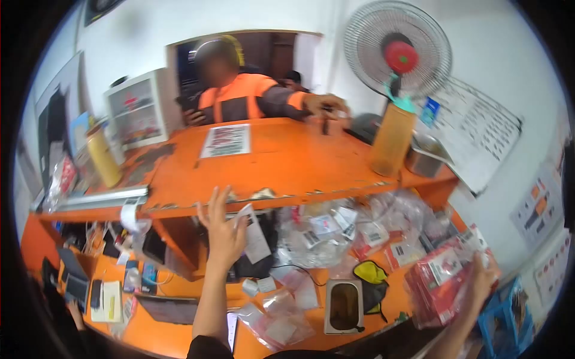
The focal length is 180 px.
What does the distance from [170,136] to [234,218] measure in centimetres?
51.3

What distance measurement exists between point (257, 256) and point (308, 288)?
0.288 m

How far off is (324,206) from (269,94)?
51.2 cm

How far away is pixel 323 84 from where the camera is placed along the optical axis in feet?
2.187

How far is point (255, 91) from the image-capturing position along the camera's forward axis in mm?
753

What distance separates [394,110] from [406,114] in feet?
0.109

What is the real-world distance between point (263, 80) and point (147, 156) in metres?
0.579

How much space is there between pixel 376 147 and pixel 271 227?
446 millimetres

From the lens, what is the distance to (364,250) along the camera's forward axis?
643mm

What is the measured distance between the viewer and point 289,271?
24.45 inches

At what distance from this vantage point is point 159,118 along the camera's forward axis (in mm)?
494

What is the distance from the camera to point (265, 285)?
57.0 centimetres

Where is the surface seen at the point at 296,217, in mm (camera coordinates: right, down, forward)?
(-2, 95, 569)

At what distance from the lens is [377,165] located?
47.9cm

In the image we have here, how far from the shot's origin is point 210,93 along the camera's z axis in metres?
0.768

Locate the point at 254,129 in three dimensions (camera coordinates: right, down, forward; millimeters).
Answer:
(-151, -203, 618)

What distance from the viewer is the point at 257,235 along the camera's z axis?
1.281 feet

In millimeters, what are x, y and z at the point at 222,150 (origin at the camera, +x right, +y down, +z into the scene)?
(-222, -109, 512)
